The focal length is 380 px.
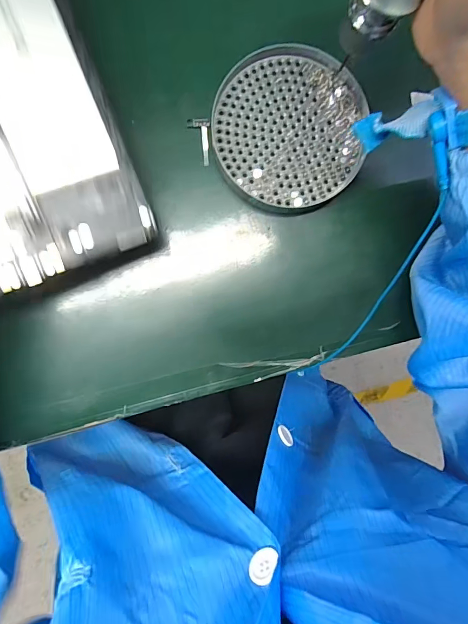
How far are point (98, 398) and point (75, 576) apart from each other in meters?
0.119

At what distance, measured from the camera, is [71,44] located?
8.66 inches

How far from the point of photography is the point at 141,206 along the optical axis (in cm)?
23.3

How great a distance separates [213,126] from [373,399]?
0.923 m

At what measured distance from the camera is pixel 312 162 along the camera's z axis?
28.8 centimetres

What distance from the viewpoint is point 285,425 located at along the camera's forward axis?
0.361 meters

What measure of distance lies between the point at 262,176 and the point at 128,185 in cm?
10.5

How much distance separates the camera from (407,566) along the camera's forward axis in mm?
208

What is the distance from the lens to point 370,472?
306mm

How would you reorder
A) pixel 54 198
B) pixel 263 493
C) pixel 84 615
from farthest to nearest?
pixel 263 493 > pixel 54 198 > pixel 84 615

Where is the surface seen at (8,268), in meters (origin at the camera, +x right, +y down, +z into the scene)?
(-0.128, -0.024, 0.217)

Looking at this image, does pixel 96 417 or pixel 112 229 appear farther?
pixel 96 417

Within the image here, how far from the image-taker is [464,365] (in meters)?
0.271

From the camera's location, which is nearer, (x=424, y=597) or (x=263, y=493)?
(x=424, y=597)

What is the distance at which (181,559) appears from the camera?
0.231 meters

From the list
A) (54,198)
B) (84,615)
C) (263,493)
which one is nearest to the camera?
(84,615)

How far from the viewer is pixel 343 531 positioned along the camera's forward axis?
235 millimetres

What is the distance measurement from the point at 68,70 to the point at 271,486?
1.000ft

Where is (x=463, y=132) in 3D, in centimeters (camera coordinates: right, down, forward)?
(11.8, -9.2, 19.6)

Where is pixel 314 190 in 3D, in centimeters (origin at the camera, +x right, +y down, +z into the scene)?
(6.1, -9.1, 28.9)

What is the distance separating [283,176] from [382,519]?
0.244m

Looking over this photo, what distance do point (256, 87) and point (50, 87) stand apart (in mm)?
144

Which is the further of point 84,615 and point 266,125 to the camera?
point 266,125
